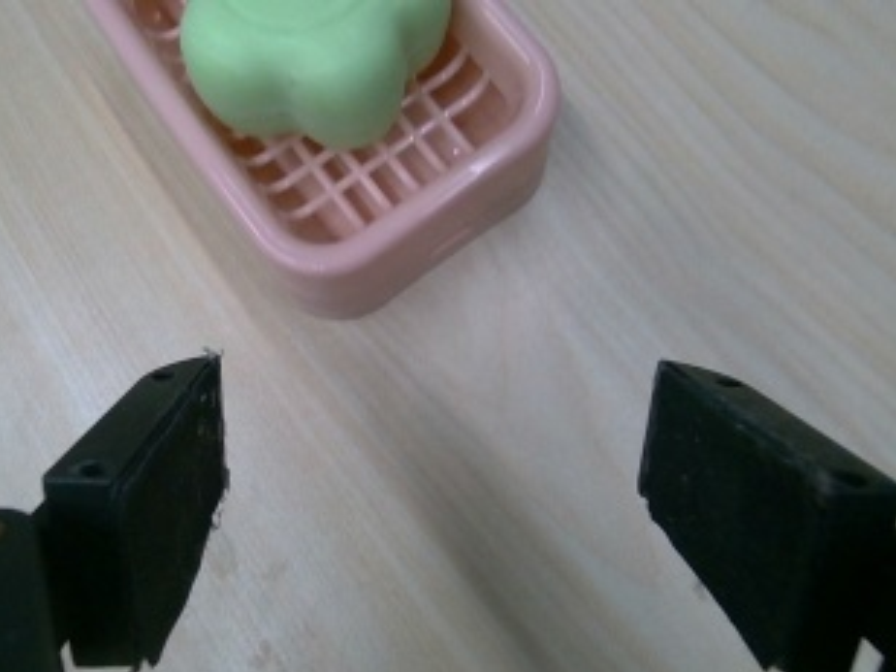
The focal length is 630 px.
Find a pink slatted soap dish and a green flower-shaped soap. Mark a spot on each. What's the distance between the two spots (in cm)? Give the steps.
Pink slatted soap dish: pixel (324, 210), depth ≈ 16.7 cm
Green flower-shaped soap: pixel (301, 65), depth ≈ 13.4 cm
Difference across the image ≈ 2.4 cm
Depth difference = 16.7 - 13.4 = 3.3 cm
Straight-line distance = sqrt(difference across the image^2 + depth difference^2) = sqrt(2.4^2 + 3.3^2) = 4.1 cm
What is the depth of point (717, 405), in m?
0.081
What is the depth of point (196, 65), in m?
0.142
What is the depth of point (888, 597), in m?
0.064
